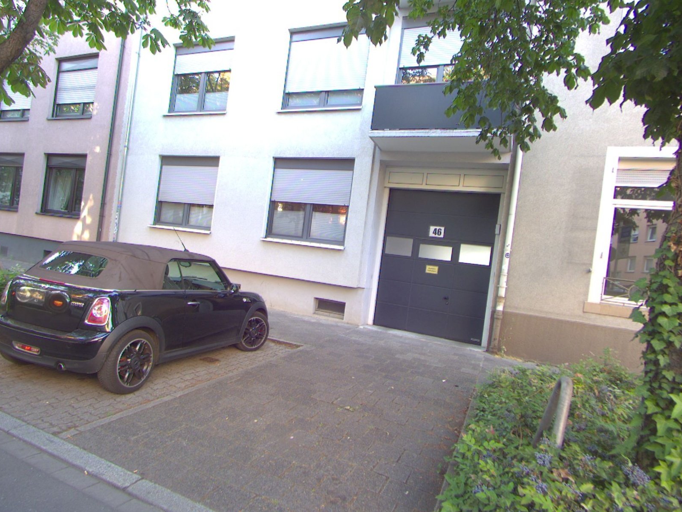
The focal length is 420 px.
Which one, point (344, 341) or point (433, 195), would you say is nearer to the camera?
point (344, 341)

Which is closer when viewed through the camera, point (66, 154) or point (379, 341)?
point (379, 341)

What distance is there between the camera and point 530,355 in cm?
779

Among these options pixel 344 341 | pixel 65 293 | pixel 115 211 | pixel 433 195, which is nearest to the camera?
pixel 65 293

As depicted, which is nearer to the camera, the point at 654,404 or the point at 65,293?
the point at 65,293

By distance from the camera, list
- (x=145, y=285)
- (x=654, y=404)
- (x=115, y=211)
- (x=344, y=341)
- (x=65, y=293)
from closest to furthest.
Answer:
1. (x=65, y=293)
2. (x=145, y=285)
3. (x=654, y=404)
4. (x=344, y=341)
5. (x=115, y=211)

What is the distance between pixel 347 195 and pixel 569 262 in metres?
4.51

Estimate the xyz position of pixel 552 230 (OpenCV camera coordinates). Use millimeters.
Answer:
(3837, -449, 7861)

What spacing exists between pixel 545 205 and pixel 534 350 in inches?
100

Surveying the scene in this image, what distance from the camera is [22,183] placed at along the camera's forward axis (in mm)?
13741

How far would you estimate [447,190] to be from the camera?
29.8 ft

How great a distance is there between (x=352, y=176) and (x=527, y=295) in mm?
4247

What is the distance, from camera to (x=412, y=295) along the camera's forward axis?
30.6 ft

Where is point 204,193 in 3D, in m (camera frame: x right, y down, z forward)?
(-3.58, -1.59, 10.92)

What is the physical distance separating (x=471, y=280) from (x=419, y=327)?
4.73ft

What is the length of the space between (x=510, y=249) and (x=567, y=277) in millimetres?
1049

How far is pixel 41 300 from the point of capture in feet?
12.9

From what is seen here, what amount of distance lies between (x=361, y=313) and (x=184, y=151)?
6.39 meters

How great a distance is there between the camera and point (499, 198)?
881 cm

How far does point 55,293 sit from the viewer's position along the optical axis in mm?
3946

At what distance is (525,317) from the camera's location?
25.9 ft

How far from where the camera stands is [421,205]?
942 centimetres

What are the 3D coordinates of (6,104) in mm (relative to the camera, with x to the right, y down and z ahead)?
(-5558, -2420, 6777)
